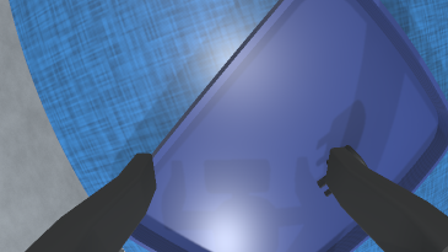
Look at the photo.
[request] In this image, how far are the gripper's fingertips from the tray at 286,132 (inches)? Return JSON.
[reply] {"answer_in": 3.6}
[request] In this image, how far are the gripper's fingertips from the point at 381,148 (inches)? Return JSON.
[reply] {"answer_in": 6.7}
